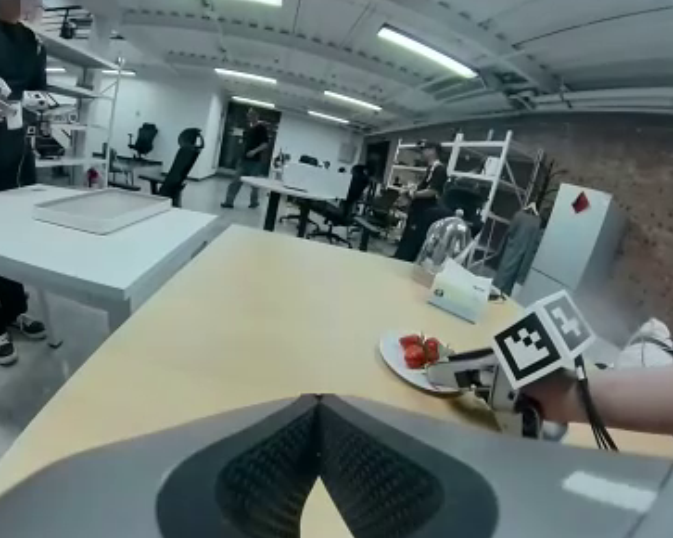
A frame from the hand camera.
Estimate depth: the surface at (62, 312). 1.16 meters
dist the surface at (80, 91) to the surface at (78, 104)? 0.83 meters
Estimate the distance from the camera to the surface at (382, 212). 4.10 meters
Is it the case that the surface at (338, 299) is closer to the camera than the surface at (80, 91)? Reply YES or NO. YES
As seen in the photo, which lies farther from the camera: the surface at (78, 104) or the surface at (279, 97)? The surface at (279, 97)
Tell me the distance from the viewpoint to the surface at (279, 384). 0.31 meters
